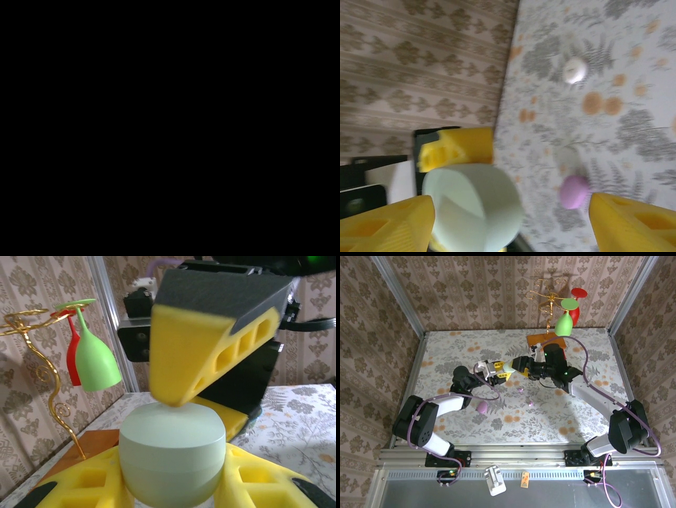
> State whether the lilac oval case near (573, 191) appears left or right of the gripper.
right
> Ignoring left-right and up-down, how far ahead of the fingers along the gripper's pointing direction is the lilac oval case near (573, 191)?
18.4 cm
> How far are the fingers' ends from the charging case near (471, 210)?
2.0 cm
